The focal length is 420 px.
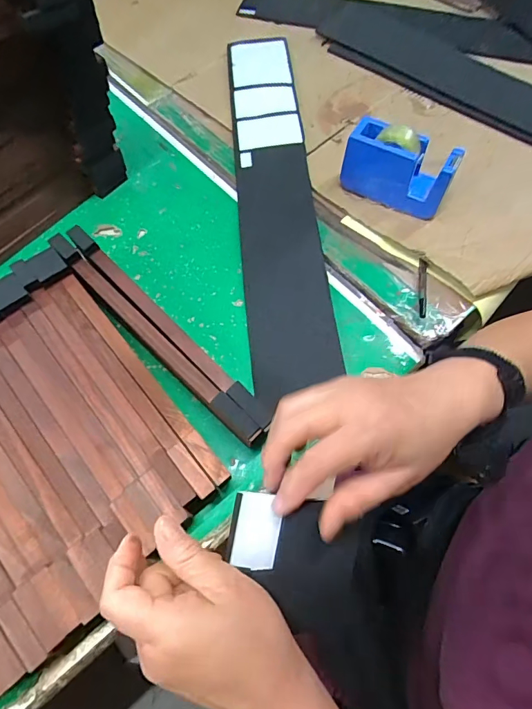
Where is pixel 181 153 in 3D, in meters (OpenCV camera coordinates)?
(-0.123, -0.293, 0.607)

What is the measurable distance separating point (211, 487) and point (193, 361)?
12.3cm

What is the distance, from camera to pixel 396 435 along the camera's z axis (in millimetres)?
247

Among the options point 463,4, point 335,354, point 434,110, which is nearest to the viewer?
point 335,354

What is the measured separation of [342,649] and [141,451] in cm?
24.4

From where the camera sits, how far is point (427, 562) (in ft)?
1.196

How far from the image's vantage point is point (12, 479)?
1.186 ft

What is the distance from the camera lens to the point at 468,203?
0.545m

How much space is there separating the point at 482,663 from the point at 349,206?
0.483 m

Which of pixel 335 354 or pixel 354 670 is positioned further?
pixel 335 354

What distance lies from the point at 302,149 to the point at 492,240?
281 mm

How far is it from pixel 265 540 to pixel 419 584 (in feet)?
0.568

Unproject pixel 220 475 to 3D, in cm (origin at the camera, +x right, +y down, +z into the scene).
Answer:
(-3.9, 10.4, 36.1)

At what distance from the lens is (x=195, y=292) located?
50.6cm

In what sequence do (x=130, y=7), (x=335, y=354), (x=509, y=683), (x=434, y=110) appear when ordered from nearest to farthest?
(x=509, y=683), (x=335, y=354), (x=434, y=110), (x=130, y=7)

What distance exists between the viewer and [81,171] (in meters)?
0.543

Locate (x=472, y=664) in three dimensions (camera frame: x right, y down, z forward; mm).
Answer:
(125, 188, 252)

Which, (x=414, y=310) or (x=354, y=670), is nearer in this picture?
(x=354, y=670)

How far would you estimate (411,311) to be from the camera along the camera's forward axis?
48.2cm

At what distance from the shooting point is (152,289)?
507 millimetres

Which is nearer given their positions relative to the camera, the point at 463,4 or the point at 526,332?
the point at 526,332

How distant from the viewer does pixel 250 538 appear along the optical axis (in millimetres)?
279

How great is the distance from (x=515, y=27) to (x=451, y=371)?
78.1cm
